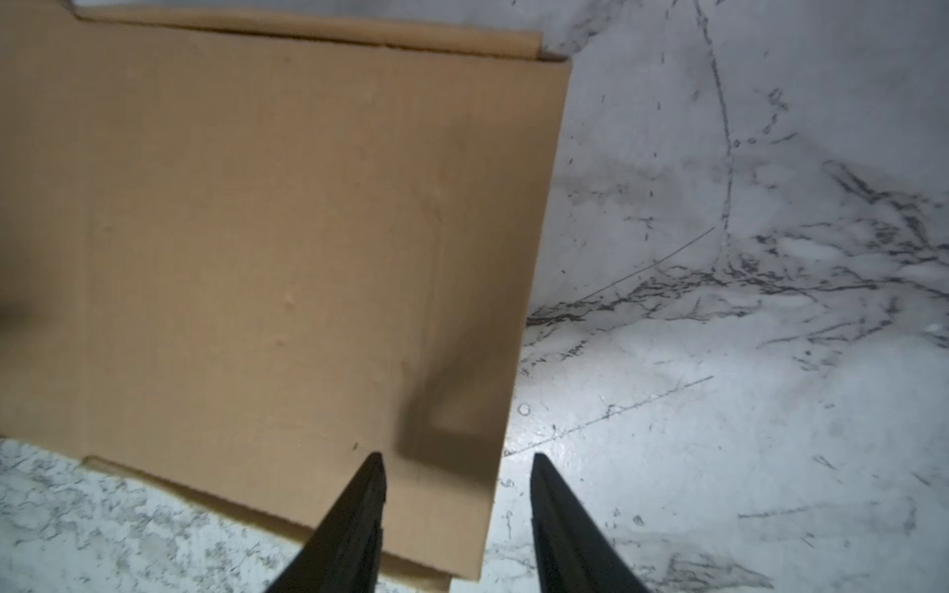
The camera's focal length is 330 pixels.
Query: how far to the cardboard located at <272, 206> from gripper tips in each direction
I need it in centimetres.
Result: 6.0 cm to the left; 6.3 cm up; 3.9 cm forward
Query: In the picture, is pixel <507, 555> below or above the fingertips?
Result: below
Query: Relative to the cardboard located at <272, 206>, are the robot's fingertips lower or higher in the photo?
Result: lower
